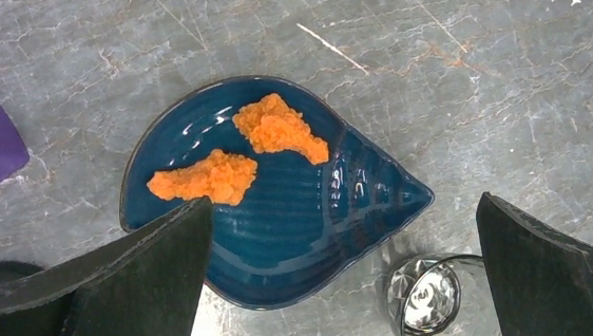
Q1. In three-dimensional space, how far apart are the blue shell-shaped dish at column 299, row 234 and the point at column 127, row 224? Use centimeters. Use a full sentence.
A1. The vector from the blue shell-shaped dish at column 299, row 234 to the point at column 127, row 224 has a length of 11.7 cm.

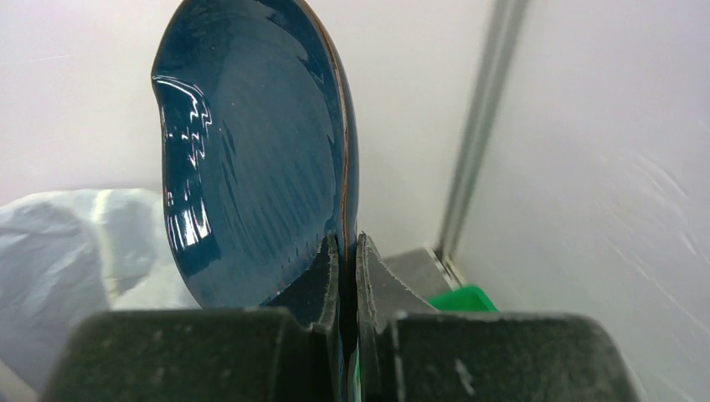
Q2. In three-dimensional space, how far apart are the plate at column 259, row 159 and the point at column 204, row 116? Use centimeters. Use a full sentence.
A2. The vector from the plate at column 259, row 159 to the point at column 204, row 116 has a length of 4.7 cm.

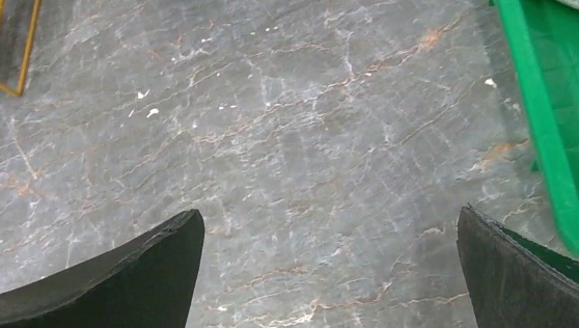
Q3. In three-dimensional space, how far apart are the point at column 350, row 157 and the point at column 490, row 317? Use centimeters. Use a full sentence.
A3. The vector from the point at column 350, row 157 to the point at column 490, row 317 has a length of 19.9 cm.

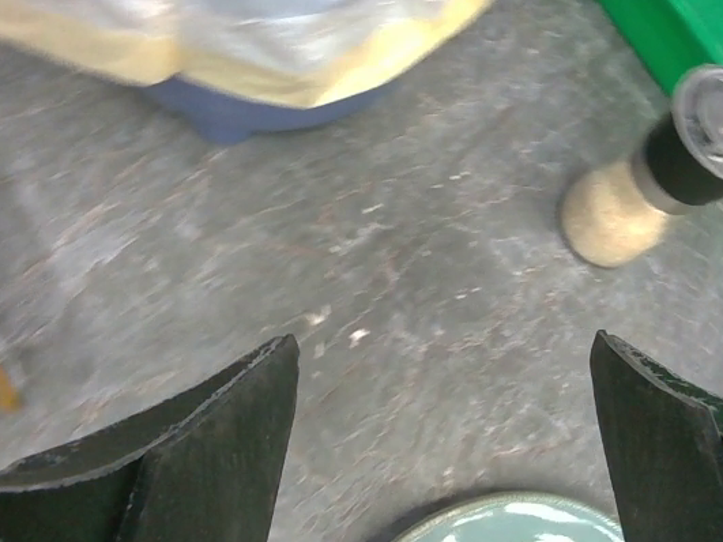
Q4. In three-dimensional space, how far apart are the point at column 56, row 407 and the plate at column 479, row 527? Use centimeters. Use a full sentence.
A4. The vector from the point at column 56, row 407 to the plate at column 479, row 527 has a length of 21.5 cm.

